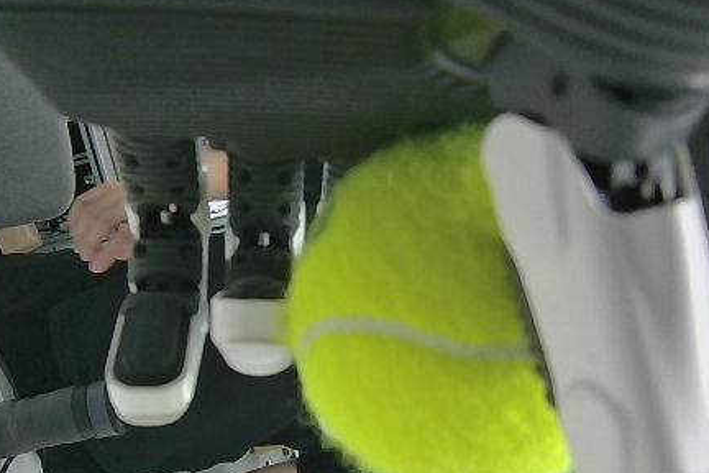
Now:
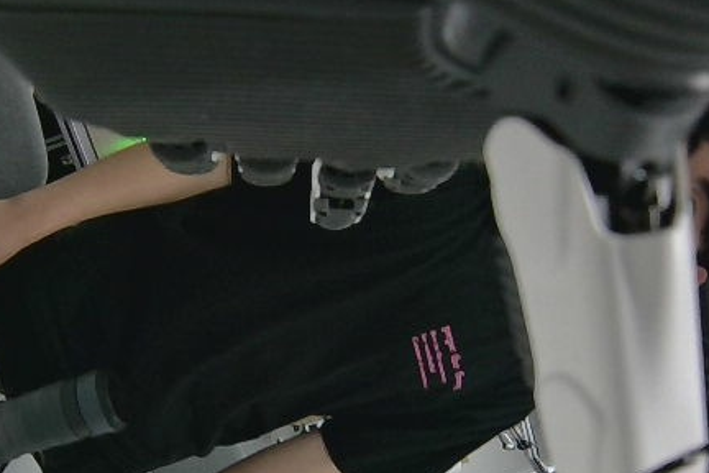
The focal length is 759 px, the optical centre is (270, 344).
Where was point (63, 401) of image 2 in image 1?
[73, 402]
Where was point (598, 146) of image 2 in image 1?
on the gripper
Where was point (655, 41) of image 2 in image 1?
on the gripper
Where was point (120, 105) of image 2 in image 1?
on the gripper
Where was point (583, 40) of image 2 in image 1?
on the gripper
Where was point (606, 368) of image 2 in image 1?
moved
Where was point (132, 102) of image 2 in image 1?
on the gripper
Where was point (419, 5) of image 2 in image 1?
on the gripper
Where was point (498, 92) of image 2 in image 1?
on the gripper
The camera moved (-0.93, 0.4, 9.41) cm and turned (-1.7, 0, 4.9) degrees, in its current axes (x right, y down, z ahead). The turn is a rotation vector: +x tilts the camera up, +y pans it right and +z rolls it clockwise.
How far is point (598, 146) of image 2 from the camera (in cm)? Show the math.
Same point in image 1: it moves with the camera, so can't triangulate
Depth ≈ 8.1 cm
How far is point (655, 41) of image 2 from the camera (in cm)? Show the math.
Same point in image 1: it moves with the camera, so can't triangulate
Depth ≈ 6.5 cm
